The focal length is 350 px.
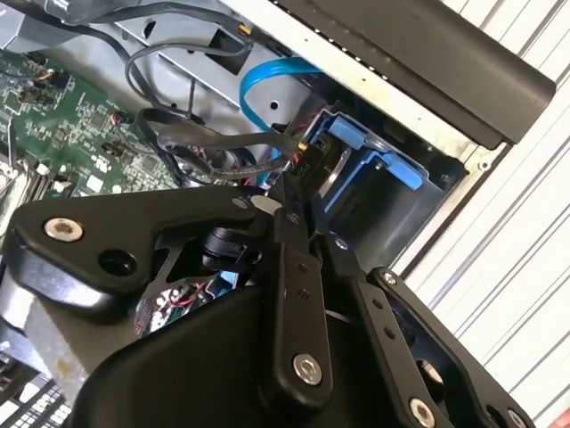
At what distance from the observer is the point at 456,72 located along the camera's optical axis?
0.455ft

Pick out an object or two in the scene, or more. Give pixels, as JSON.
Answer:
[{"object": "light blue cable", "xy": [268, 76]}]

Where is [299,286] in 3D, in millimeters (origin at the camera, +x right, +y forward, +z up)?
(4, 87, -18)

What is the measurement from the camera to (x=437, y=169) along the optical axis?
15.8 centimetres

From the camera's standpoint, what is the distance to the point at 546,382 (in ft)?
1.106

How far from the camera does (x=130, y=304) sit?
0.070m

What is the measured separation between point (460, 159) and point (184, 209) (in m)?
0.114

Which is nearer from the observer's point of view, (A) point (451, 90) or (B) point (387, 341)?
(B) point (387, 341)

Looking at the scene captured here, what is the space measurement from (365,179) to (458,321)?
0.545 ft

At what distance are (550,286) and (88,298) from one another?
0.378 metres

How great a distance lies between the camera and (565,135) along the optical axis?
0.291 meters

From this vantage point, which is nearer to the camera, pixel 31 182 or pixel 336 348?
pixel 336 348

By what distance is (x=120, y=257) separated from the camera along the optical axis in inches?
2.90

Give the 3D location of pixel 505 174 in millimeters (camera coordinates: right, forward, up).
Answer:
(193, 304, 33)

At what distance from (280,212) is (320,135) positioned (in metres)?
0.060

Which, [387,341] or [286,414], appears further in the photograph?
[387,341]

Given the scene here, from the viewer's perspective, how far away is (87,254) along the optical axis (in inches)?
2.69

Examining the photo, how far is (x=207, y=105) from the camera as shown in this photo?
301 millimetres
